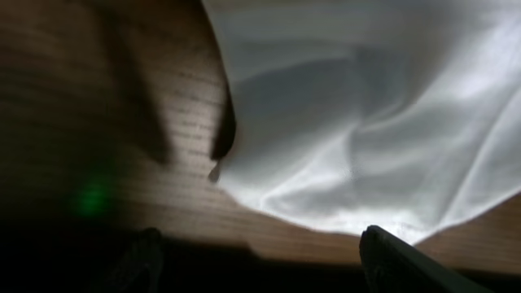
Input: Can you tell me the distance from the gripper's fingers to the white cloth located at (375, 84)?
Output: 7.1 cm
